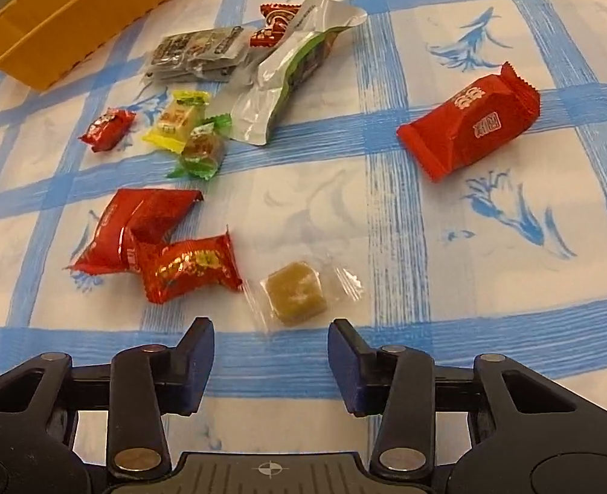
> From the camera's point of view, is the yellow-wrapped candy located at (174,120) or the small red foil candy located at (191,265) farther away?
the yellow-wrapped candy
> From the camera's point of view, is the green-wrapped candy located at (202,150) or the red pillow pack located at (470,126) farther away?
the green-wrapped candy
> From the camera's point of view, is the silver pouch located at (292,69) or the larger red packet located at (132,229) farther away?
the silver pouch
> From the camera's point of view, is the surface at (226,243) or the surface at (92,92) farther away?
the surface at (92,92)
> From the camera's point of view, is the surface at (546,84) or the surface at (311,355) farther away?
the surface at (546,84)
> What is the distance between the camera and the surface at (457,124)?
180 millimetres
